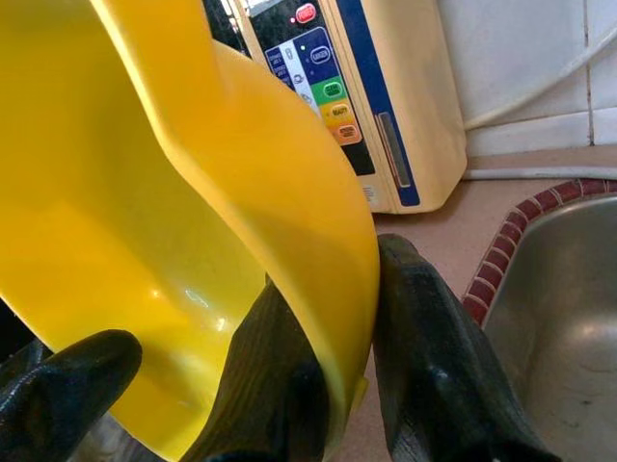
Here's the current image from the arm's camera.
> Tell me the distance from the viewpoint to point column 556, row 124.
38.6 centimeters or so.
> Measure how far point column 191, row 402 and point column 127, row 405 are from each other.
It's about 2.2 centimeters.
> In this picture, how far from the camera is point column 593, row 36?
Its depth is about 33.7 centimeters.
> Camera-to-point column 460, row 105 range?
Estimated at 43.2 centimeters.
> which one is more distant point column 436, row 313 or point column 127, row 405
That would be point column 127, row 405.
> Looking at this photo, what's the depth of point column 271, row 255?
The camera is 5.5 centimeters from point column 271, row 255.
